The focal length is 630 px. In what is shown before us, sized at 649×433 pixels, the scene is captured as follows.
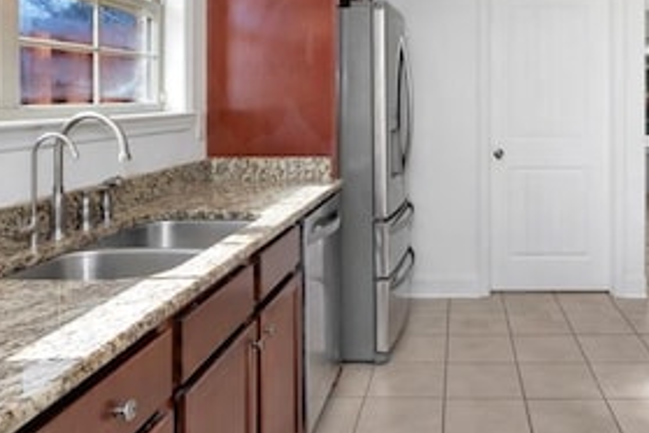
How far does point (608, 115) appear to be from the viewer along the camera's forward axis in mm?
3786

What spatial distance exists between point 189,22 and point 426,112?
1.66 m

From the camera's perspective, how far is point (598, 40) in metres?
3.71

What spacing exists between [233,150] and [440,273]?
1.69 meters

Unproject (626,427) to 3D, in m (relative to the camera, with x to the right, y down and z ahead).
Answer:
(1.18, 0.81, 2.40)

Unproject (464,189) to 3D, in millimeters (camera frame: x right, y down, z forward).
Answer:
(917, -179, 3994)

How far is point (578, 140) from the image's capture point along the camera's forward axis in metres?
3.87

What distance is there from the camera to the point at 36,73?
222 cm

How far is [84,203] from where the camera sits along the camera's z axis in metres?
2.09

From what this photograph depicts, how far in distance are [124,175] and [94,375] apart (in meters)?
1.46

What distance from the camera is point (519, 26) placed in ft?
12.5

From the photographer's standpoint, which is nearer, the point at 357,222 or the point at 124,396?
the point at 124,396

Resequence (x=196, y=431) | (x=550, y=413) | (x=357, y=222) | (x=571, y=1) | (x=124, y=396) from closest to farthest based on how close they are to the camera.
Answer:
(x=124, y=396)
(x=196, y=431)
(x=550, y=413)
(x=357, y=222)
(x=571, y=1)

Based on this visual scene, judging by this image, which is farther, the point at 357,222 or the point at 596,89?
the point at 596,89

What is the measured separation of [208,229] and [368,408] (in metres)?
1.07

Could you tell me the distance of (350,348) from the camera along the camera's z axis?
3166mm

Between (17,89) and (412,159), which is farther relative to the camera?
(412,159)

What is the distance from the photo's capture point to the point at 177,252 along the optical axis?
5.85ft

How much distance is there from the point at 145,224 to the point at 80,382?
3.79 feet

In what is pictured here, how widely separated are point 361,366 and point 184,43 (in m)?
1.71

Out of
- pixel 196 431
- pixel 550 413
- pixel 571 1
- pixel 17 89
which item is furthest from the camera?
pixel 571 1

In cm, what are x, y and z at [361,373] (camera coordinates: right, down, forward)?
(20, 71, 307)

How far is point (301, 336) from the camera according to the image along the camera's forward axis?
7.56 feet
